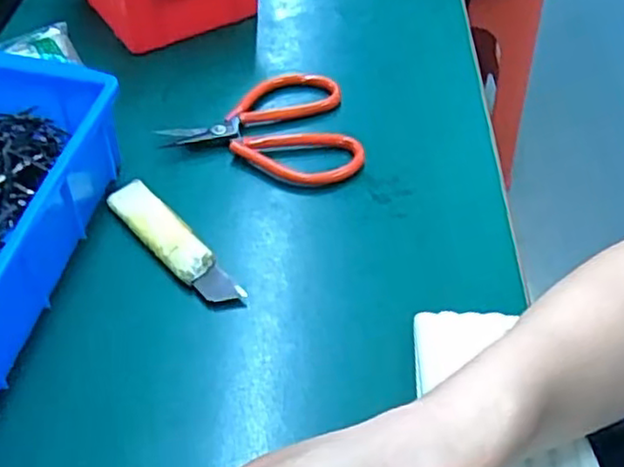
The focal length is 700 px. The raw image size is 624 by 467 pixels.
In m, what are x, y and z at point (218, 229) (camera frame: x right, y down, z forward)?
(-0.055, -0.002, 0.407)

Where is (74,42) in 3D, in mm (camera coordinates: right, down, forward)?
(-177, -143, 513)

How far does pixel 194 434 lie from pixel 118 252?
120mm

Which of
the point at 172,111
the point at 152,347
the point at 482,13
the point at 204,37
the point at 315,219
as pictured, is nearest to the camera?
the point at 152,347

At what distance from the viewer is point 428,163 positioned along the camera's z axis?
45.5 cm

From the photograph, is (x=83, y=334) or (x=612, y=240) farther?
(x=612, y=240)

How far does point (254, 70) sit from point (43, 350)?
26.2 centimetres

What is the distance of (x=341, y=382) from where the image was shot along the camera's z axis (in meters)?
0.35

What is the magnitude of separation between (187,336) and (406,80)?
0.860 feet

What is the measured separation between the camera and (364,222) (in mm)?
420

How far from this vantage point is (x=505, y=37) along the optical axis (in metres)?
1.24

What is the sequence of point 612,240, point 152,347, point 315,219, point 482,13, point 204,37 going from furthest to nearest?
point 612,240
point 482,13
point 204,37
point 315,219
point 152,347

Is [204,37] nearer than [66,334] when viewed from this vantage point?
No

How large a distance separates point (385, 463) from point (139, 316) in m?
0.20

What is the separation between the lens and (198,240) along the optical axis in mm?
394

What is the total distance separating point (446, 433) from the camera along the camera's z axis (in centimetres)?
23.2

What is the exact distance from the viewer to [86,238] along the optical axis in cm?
39.9

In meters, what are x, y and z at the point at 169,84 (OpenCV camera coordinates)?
(-0.102, -0.106, 0.494)

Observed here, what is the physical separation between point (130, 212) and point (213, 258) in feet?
0.20

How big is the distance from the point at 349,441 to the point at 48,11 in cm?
44.9

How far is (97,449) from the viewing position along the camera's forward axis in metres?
0.32

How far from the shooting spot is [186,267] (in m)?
0.38

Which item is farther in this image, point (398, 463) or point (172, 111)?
point (172, 111)
